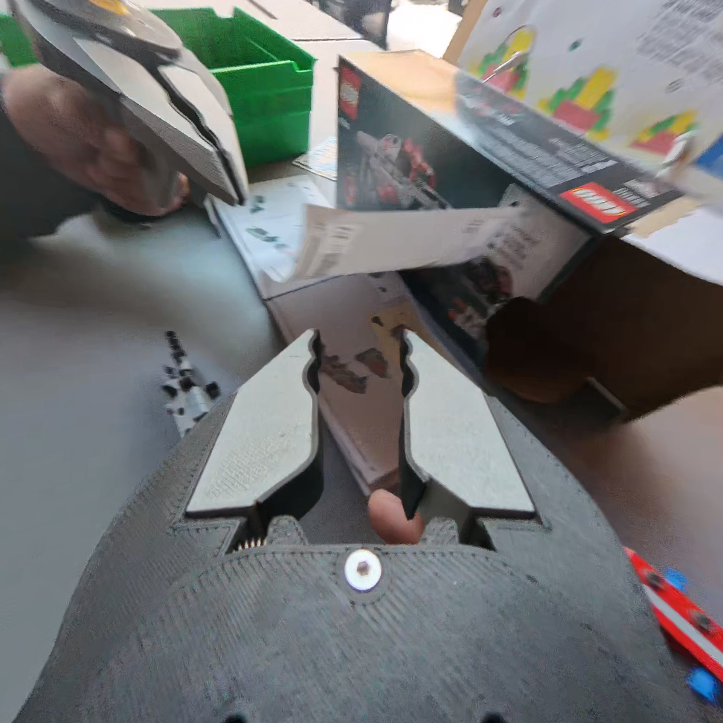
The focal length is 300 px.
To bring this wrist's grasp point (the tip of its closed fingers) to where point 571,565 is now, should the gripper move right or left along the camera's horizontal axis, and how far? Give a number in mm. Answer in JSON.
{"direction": "right", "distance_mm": 38}

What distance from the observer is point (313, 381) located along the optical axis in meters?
0.11

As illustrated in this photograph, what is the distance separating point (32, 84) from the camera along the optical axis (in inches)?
7.12

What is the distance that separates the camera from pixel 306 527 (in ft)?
0.64

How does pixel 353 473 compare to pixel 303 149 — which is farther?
pixel 303 149

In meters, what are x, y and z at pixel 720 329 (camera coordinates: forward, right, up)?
(0.181, 0.213, 0.019)

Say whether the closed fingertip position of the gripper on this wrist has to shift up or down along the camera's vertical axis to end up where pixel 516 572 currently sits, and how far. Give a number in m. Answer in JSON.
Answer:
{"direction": "down", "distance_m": 0.049}

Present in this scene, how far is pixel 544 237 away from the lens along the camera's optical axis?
0.17 metres

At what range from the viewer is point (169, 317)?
0.27m

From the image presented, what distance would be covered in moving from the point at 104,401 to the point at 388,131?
0.30 m

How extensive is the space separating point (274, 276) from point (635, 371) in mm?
312

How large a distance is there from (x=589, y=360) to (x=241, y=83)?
17.60 inches

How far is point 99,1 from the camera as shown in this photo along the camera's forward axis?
170 millimetres

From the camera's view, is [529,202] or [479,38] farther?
[479,38]

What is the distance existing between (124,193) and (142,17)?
0.334 feet

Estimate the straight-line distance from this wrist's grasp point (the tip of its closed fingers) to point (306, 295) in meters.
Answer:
0.15

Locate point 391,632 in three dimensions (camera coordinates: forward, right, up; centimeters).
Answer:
(4.3, 0.4, -3.9)

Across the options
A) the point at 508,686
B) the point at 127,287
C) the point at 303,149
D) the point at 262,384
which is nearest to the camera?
the point at 508,686

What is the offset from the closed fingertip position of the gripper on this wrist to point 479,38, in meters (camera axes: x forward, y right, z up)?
(0.146, 0.116, 0.304)

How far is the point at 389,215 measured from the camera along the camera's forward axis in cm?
14.8

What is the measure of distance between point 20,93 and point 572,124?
39.8cm

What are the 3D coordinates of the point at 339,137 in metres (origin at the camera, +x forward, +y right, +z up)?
(0.300, -0.022, 0.221)

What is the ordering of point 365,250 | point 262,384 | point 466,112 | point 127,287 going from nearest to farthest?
point 262,384 → point 365,250 → point 466,112 → point 127,287

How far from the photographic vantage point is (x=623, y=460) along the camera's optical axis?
9.34 inches

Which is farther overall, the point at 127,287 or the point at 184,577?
the point at 127,287

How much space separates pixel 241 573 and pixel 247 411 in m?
0.04

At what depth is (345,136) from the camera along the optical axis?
290mm
